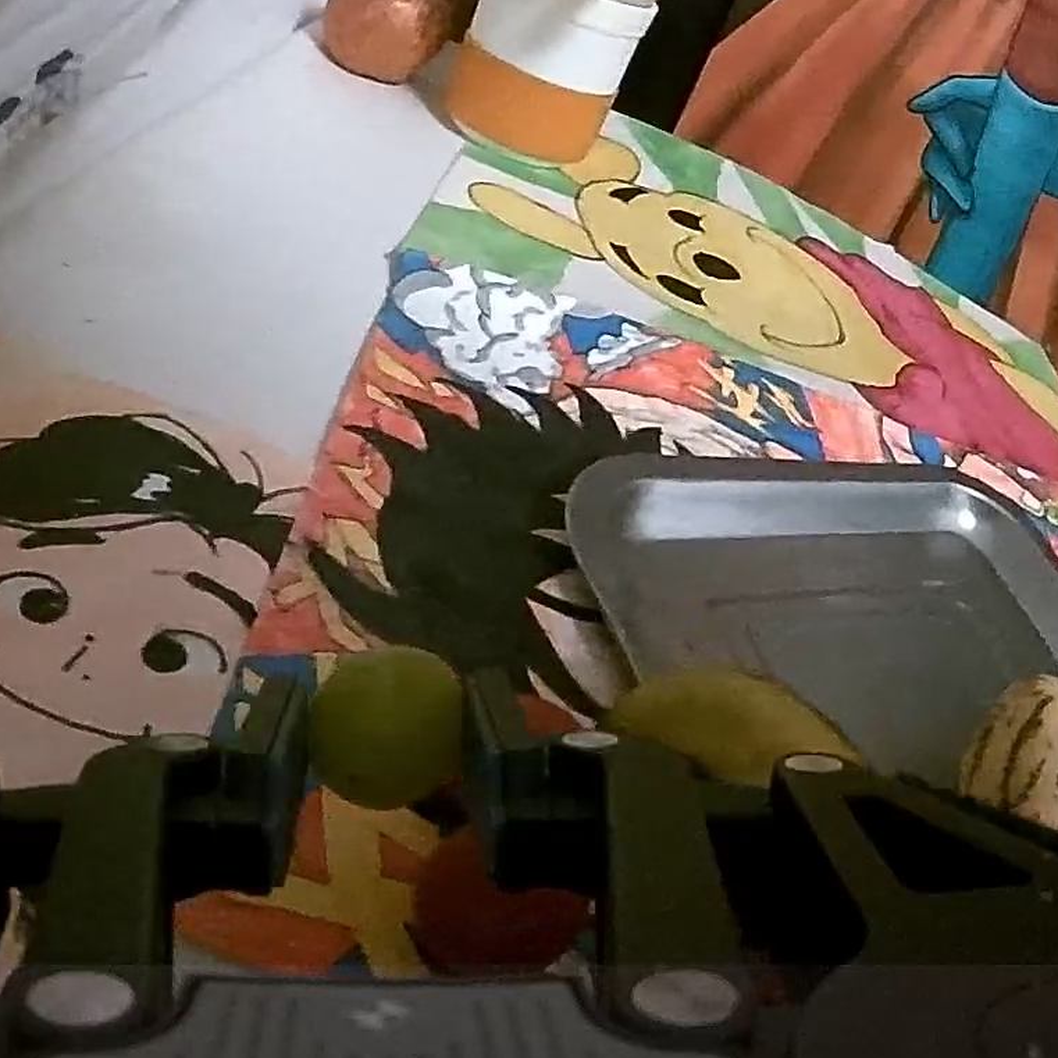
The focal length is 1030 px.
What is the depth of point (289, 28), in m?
0.505
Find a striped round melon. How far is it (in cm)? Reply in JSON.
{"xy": [1055, 757], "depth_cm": 20.3}
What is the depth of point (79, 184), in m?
0.335
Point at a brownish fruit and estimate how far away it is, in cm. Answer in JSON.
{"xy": [384, 28], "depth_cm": 48.4}
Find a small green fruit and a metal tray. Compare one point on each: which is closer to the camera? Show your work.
Small green fruit: pixel (391, 705), depth ≈ 15.0 cm
Metal tray: pixel (894, 592), depth ≈ 30.0 cm
Comparison: 15.0 < 30.0
Closer to the camera: small green fruit
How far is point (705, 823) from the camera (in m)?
0.086
